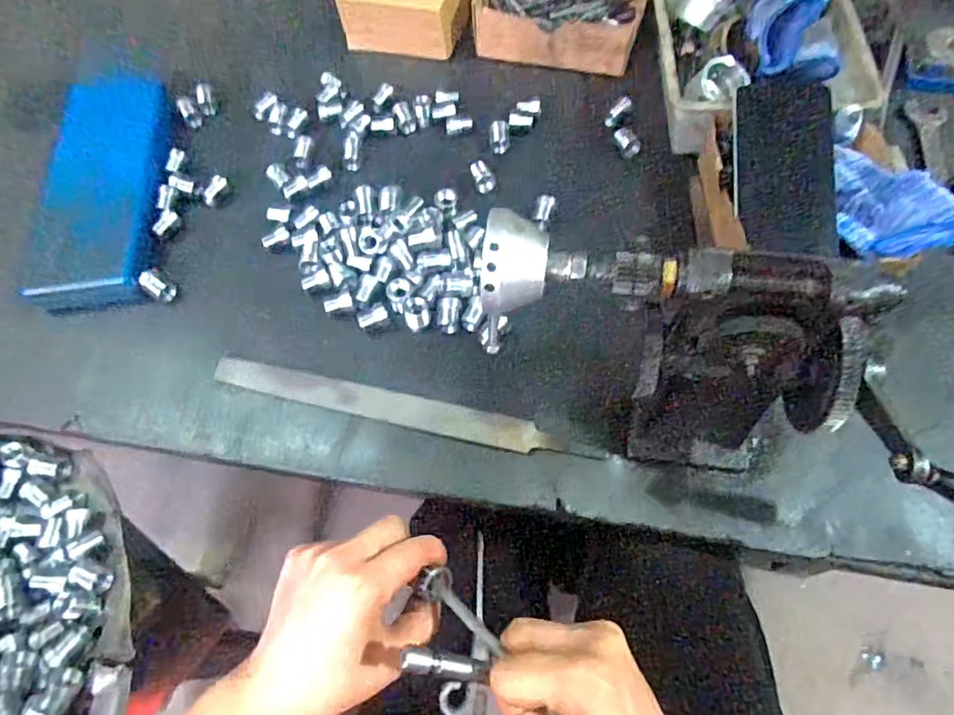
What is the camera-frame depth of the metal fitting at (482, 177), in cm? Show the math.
Edge pixels: (476, 160), (489, 193)
Actual span across the line of sight ≈ 3.2 cm
Apparent span = sqrt((489 - 476)^2 + (193 - 160)^2) = 35 px
Focal length ≈ 580 px
Depth = focal length * actual span / apparent span = 580 * 3.2 / 35 = 53.0 cm
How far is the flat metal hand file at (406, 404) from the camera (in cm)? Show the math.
Edge pixels: (216, 369), (556, 444)
Actual span across the line of sight ≈ 26.0 cm
Apparent span = sqrt((556 - 216)^2 + (444 - 369)^2) = 348 px
Depth = focal length * actual span / apparent span = 580 * 26.0 / 348 = 43.3 cm
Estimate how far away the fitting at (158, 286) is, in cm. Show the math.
Edge pixels: (141, 272), (173, 300)
Actual span across the line of sight ≈ 3.5 cm
Apparent span = sqrt((173 - 141)^2 + (300 - 272)^2) = 43 px
Depth = focal length * actual span / apparent span = 580 * 3.5 / 43 = 47.2 cm
